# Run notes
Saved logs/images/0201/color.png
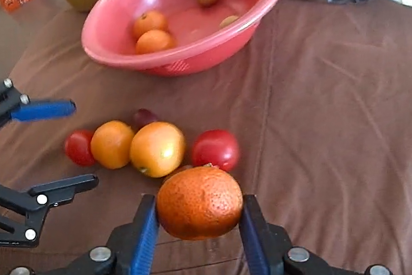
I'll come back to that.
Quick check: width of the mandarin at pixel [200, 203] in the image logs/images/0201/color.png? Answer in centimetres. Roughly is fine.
4 cm
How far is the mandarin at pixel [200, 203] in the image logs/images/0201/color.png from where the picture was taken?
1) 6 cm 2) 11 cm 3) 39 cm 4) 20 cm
2
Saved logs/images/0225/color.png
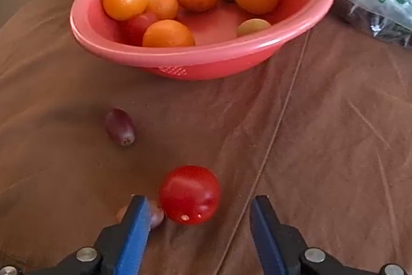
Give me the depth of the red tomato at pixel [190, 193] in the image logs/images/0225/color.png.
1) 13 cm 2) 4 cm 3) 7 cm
1
